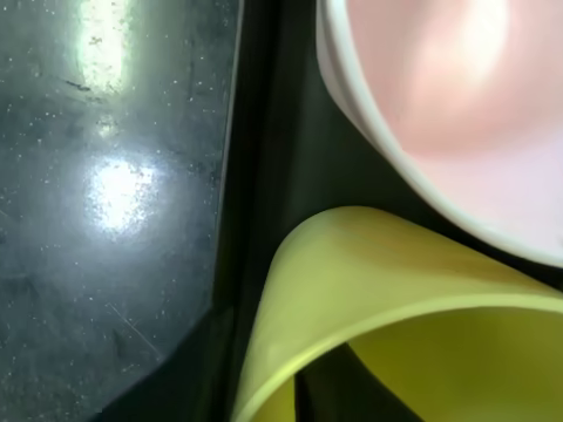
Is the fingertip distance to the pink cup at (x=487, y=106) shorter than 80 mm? No.
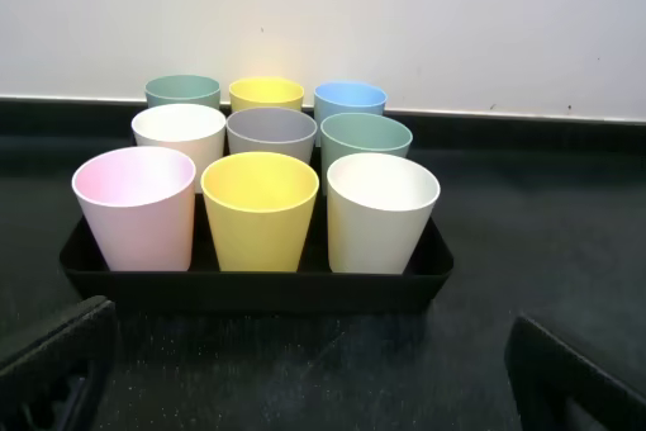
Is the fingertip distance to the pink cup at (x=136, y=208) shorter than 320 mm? Yes.
